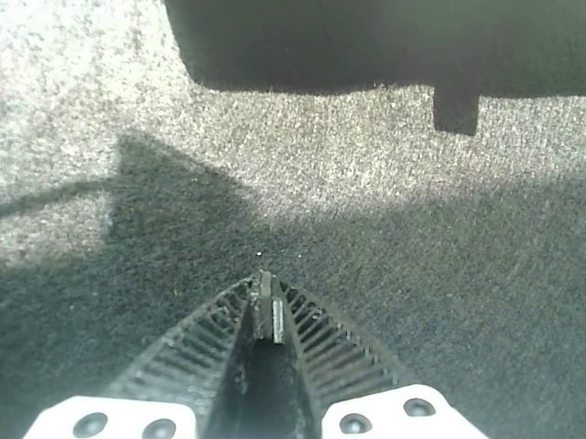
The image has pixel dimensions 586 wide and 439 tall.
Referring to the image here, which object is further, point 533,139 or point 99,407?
point 533,139

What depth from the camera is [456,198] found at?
12.9 cm

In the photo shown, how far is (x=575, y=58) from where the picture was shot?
13.5 centimetres

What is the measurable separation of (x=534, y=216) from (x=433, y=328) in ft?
0.158

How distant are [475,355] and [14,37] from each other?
0.164 m

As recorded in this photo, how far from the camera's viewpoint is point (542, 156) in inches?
5.23

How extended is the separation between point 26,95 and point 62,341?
0.070m

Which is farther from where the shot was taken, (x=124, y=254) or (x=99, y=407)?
(x=124, y=254)

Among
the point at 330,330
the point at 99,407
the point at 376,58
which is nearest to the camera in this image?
the point at 99,407

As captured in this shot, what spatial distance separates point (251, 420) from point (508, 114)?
12.0 centimetres

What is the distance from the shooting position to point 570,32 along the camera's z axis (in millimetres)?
136

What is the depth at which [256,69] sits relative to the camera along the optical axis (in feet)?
0.407

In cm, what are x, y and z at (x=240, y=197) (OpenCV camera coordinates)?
(-1.4, -0.5, 12.2)

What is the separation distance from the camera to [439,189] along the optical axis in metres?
0.128

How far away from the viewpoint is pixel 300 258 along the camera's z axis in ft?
0.406

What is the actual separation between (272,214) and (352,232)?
25 mm

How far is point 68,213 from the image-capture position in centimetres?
11.7

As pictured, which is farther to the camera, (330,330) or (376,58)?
(376,58)

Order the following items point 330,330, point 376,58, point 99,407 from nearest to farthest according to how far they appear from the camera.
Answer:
1. point 99,407
2. point 330,330
3. point 376,58

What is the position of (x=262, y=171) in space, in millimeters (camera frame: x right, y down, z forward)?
(-8, -12, 123)

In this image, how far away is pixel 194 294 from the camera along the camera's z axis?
12.1 centimetres

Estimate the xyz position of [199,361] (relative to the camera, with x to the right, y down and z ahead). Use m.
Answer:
(-0.019, 0.032, 0.091)

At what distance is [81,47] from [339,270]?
3.87 inches
